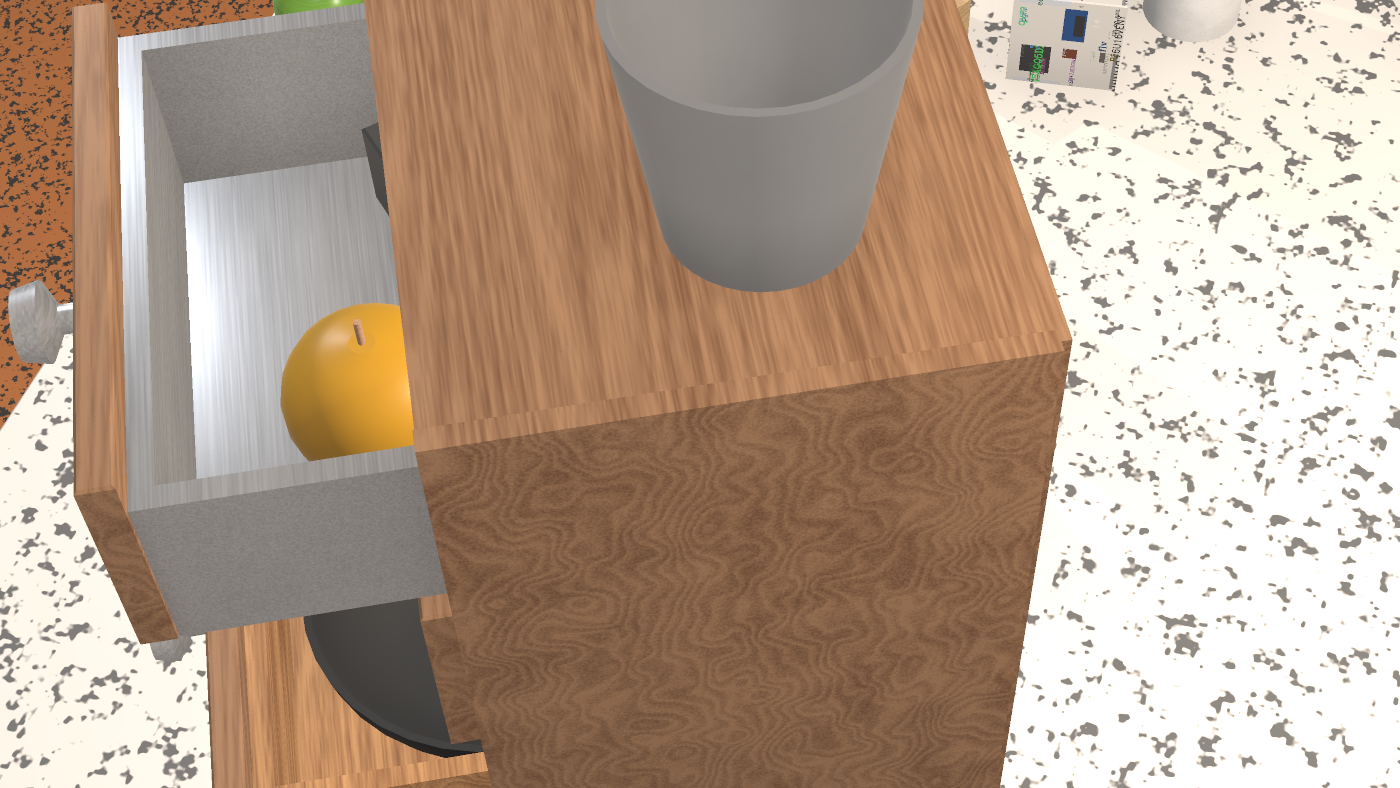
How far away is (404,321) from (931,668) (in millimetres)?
237

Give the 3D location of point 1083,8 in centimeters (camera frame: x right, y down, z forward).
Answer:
(22.8, -22.9, 133.6)

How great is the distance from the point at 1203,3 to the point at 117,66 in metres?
0.808

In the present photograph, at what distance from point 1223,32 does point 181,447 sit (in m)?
0.879

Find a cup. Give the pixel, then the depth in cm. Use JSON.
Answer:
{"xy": [760, 164], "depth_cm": 60.7}

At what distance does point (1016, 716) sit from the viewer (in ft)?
3.703

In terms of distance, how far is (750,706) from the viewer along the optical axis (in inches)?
30.87

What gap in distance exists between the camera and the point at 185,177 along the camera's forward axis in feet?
2.705

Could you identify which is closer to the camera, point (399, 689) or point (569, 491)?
point (569, 491)

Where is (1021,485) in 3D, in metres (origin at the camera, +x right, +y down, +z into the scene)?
(0.100, 0.029, 0.702)

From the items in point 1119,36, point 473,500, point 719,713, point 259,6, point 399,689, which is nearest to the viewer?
point 473,500

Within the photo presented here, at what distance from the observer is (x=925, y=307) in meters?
0.661

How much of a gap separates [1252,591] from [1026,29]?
385 millimetres

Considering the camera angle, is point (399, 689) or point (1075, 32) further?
point (1075, 32)

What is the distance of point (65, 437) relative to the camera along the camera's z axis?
4.108ft

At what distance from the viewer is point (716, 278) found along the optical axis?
2.184ft

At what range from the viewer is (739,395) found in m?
0.643

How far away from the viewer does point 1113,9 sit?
4.372 feet
